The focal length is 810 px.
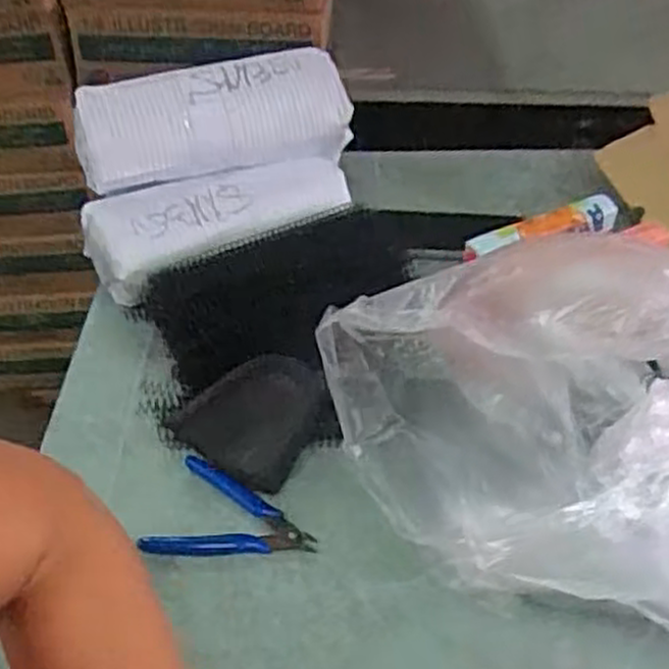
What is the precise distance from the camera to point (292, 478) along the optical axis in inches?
24.79

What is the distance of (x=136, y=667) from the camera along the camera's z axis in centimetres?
31.6

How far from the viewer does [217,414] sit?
0.663 m

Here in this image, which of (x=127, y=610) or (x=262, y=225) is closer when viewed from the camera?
(x=127, y=610)

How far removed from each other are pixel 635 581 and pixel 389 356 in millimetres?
196

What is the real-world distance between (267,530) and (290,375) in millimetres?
137

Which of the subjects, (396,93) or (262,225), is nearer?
(262,225)

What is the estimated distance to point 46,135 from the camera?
1469 millimetres

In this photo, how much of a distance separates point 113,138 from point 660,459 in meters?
0.642

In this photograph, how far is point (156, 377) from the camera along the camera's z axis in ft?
2.301

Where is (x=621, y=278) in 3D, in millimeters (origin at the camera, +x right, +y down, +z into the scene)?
(171, -33, 491)

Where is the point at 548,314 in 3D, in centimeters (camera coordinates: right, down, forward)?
(12.4, -1.1, 47.7)

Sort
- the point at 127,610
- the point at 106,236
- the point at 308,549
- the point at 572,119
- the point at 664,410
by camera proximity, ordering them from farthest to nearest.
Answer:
the point at 572,119 → the point at 106,236 → the point at 308,549 → the point at 664,410 → the point at 127,610

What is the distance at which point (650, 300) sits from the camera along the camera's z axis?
484 mm

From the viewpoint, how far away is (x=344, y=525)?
1.959 ft

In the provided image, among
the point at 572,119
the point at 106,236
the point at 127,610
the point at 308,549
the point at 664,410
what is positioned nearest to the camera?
the point at 127,610

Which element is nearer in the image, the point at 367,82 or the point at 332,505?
the point at 332,505

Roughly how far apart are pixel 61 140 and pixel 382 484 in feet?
4.006

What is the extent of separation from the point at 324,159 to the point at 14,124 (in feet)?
2.686

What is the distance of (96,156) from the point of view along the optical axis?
813 millimetres

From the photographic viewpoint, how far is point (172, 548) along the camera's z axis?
57.5cm

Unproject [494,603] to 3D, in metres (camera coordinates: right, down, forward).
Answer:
(0.108, 0.182, 0.547)
